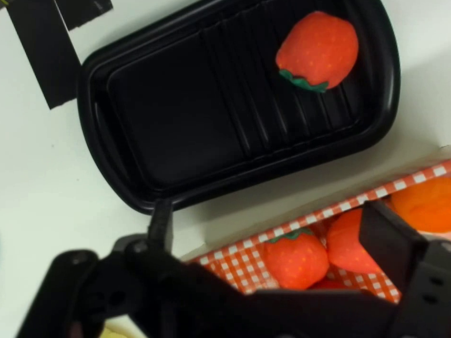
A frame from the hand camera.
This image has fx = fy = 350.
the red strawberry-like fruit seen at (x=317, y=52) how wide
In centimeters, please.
5.1 centimetres
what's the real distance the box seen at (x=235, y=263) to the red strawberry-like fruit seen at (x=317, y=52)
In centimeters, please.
19.9 centimetres
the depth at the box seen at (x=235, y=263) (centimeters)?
33.1 centimetres
